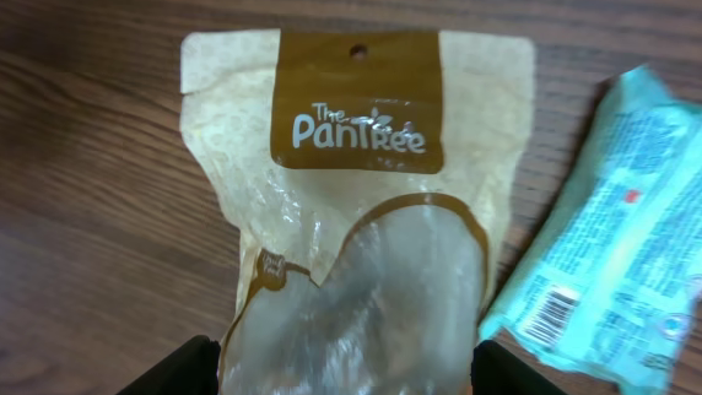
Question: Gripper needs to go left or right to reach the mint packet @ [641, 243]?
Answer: right

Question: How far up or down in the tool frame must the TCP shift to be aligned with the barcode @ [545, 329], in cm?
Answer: 4.5 centimeters down

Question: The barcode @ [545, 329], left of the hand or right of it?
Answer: right

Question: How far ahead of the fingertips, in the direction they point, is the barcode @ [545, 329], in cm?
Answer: 6.3 centimeters

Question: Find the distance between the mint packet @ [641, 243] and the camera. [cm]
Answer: 15.8 centimeters

